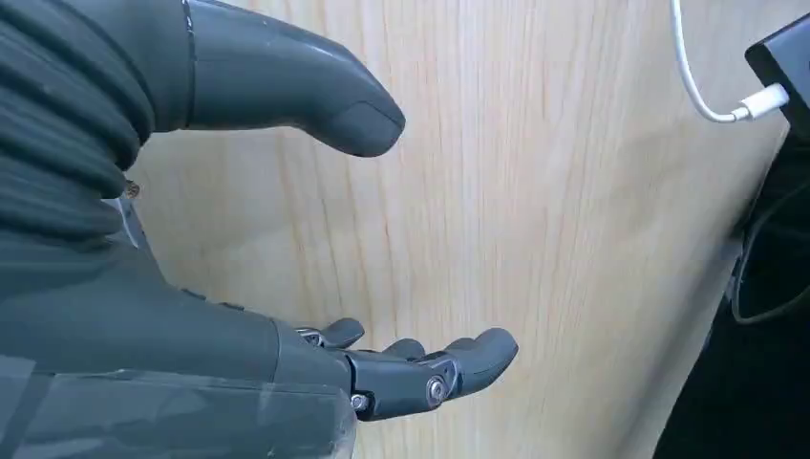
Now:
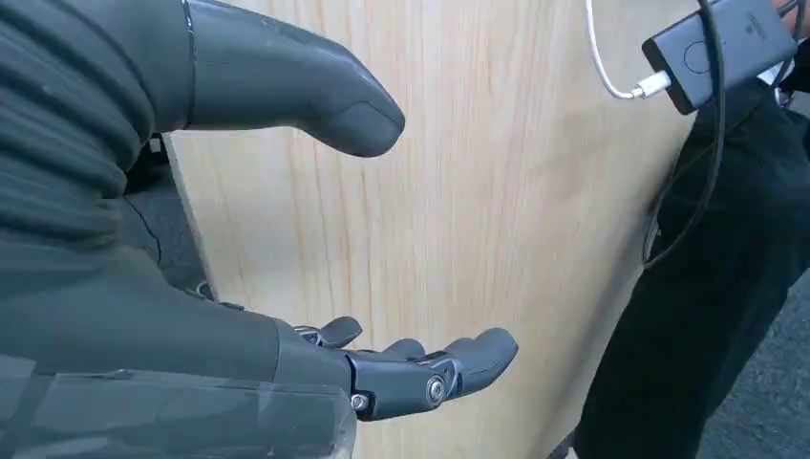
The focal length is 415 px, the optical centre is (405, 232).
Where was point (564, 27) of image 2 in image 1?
[637, 34]
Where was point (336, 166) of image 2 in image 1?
[353, 214]
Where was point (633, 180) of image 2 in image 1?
[712, 207]
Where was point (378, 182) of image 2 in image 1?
[406, 229]
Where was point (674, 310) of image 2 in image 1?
[770, 366]
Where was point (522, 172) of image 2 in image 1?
[581, 207]
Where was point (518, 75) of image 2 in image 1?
[578, 94]
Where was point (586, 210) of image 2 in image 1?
[656, 245]
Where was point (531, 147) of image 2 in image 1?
[593, 178]
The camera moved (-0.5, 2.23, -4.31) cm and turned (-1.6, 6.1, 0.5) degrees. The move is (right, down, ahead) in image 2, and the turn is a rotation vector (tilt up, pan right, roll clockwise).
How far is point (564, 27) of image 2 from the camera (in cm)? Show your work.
In image 1: (637, 34)
Lens distortion: small
Without the rotation = (637, 34) rotated by (1.6, -6.1, -0.5) degrees = (583, 28)
Shift in x = 583 − 564 = 19 px
Pixels from centre = 583 − 405 = 178 px
Depth = (focal length × move right − pixels from centre × move ahead) / shift = (415 × (-0.5) − 178 × (-4.31)) / 19 = (-207.5 − (-767.18)) / 19 = 559.68 / 19 = 29.5 cm
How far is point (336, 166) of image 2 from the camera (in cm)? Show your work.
In image 1: (353, 214)
Lens distortion: small
Without the rotation = (353, 214) rotated by (1.6, -6.1, -0.5) degrees = (307, 203)
Shift in y = 203 − 166 = 37 px
Pixels from centre = 203 − 232 = -29 px
Depth = (focal length × move down − pixels from centre × move ahead) / shift = (415 × 2.23 − (-29) × (-4.31)) / 37 = (925.45 − 124.99) / 37 = 800.46 / 37 = 21.6 cm
